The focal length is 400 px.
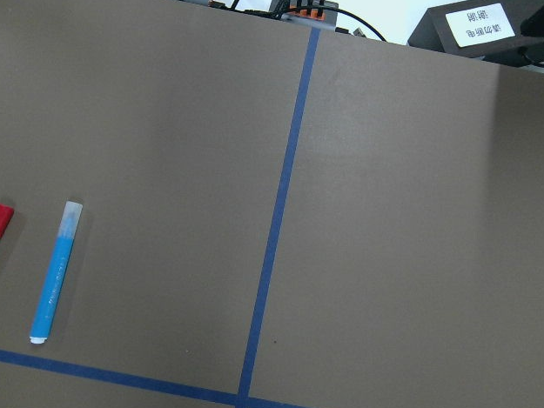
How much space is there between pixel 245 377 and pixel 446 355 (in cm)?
19.5

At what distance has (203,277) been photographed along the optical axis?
0.392 metres

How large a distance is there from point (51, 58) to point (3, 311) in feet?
0.870

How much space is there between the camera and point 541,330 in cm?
39.8

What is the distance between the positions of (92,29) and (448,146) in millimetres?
410

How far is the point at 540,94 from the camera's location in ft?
1.484

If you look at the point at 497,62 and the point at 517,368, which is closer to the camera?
the point at 517,368

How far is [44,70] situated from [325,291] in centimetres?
37.6

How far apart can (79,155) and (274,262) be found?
0.746ft

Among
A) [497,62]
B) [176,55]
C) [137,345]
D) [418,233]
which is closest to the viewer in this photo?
[137,345]

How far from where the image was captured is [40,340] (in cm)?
36.4

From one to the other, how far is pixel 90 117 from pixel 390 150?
1.047ft

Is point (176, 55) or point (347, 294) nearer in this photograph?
point (347, 294)

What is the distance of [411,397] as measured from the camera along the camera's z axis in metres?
0.379

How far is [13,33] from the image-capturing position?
0.435 metres

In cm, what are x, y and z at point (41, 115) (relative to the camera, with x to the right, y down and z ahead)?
(-24.1, -9.3, 41.8)

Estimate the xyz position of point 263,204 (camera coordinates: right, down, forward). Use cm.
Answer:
(-0.9, 0.0, 41.1)

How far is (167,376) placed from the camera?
372mm

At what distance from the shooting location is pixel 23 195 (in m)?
0.400

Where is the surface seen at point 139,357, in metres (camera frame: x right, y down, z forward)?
(-0.123, 0.143, 0.375)

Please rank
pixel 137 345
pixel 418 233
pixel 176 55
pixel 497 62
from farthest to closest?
pixel 497 62
pixel 176 55
pixel 418 233
pixel 137 345

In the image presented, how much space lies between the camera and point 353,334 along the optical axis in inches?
15.30

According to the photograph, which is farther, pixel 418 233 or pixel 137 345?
pixel 418 233
